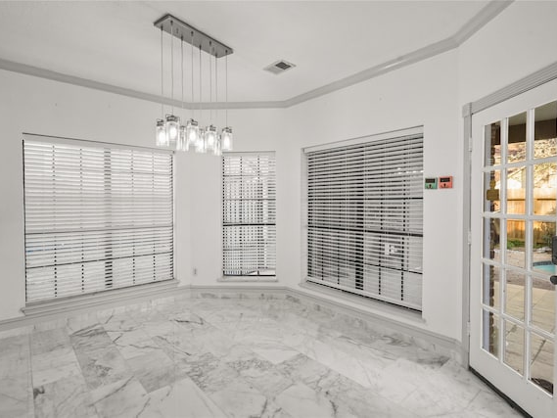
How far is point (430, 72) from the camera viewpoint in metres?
3.00

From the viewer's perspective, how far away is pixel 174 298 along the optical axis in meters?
4.57

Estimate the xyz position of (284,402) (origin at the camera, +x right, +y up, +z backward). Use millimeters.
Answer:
(42, -1367, -2291)

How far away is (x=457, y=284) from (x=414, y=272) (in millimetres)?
497

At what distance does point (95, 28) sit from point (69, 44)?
458 millimetres

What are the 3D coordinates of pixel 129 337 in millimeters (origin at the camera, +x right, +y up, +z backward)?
(-1548, -1335, -3407)

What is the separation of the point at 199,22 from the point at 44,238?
2.84 metres

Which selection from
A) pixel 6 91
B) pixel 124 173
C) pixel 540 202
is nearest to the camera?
pixel 540 202

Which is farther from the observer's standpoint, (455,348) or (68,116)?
(68,116)

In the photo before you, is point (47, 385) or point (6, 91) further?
point (6, 91)

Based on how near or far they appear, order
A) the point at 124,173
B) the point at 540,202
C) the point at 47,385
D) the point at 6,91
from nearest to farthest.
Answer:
the point at 540,202
the point at 47,385
the point at 6,91
the point at 124,173

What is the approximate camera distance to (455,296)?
2.86 meters

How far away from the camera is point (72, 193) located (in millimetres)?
3794

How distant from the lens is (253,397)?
7.69 ft

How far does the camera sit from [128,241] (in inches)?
166

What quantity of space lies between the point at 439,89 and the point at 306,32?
1.30 meters

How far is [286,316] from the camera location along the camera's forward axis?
13.0 ft

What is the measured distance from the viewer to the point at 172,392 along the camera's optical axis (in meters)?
2.43

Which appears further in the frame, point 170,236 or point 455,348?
point 170,236

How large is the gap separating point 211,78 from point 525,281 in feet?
11.6

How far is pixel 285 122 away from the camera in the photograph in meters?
4.53

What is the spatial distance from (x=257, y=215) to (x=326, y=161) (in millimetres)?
1281

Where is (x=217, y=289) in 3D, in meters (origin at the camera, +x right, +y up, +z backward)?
(-0.87, -1.16, -4.70)
